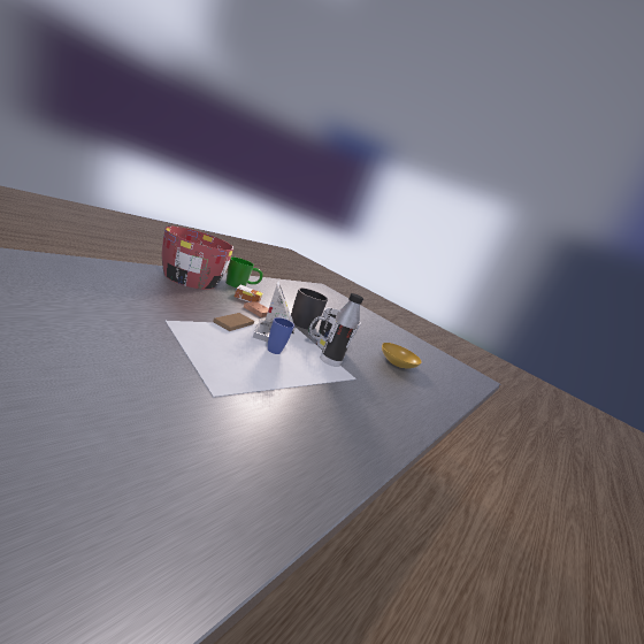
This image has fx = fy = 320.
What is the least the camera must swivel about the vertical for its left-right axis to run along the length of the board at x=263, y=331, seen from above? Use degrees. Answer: Approx. 87°.
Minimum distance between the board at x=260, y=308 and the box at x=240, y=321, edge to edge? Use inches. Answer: Approx. 2.5 in.
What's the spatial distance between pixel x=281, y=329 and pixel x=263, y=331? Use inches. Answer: Approx. 3.5 in.
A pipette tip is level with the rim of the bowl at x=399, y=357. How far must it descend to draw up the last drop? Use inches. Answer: Approx. 1.1 in.
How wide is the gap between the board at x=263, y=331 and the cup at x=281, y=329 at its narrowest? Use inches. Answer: Approx. 0.6 in.
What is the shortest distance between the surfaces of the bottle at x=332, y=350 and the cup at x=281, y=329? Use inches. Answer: Approx. 3.5 in.
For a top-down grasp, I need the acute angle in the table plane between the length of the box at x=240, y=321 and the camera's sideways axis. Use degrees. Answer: Approx. 66°.
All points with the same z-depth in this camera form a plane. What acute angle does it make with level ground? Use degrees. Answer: Approx. 72°.
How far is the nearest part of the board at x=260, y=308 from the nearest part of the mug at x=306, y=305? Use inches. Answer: Approx. 1.9 in.
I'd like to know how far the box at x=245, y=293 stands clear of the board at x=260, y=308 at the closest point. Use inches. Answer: Approx. 0.4 in.
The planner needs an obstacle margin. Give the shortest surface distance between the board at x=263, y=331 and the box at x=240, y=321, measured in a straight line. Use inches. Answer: Approx. 0.4 in.
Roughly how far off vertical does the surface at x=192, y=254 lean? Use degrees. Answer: Approx. 3°.
